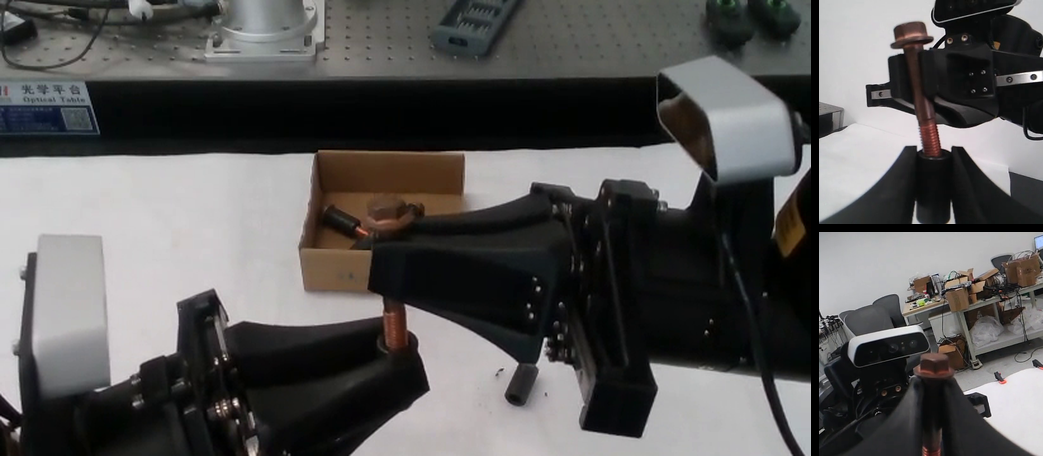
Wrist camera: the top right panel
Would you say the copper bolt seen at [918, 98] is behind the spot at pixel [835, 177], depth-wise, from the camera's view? No
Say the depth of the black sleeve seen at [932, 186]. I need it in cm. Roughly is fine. 10 cm
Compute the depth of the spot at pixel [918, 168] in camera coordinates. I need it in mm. 105 mm
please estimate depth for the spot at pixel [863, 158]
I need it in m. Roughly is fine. 0.62 m
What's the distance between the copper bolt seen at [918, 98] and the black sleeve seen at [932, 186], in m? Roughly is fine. 0.04 m
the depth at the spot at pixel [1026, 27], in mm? 181 mm
